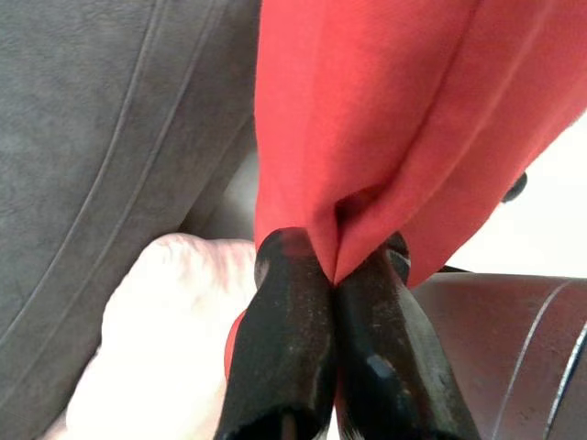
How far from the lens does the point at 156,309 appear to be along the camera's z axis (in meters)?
0.349

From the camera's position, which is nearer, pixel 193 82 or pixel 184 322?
pixel 193 82

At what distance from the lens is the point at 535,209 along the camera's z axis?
551mm

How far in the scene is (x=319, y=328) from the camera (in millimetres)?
57

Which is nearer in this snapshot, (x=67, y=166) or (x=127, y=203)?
(x=67, y=166)

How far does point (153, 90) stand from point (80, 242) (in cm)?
13.4

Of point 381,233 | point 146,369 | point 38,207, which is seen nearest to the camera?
point 381,233

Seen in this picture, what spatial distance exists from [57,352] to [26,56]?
0.810 ft

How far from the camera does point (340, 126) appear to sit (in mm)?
58

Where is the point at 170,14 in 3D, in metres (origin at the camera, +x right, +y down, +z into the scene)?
(-0.089, -0.145, 0.266)

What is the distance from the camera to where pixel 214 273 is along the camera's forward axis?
0.417m

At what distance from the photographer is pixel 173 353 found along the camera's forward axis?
36.3 cm

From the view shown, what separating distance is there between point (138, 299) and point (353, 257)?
32.0 cm

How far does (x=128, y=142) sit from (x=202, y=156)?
0.328 ft

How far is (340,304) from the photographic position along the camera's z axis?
63 mm

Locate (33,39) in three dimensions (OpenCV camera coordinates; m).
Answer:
(-0.164, -0.112, 0.235)

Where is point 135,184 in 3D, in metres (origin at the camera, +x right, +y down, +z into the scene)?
(-0.135, -0.028, 0.315)

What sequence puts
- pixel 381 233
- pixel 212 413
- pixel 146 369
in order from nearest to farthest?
pixel 381 233 < pixel 146 369 < pixel 212 413

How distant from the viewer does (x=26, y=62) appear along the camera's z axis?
23.5cm

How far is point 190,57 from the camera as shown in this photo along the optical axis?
29.3cm

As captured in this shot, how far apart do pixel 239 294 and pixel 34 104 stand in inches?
10.72

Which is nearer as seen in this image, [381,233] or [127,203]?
[381,233]
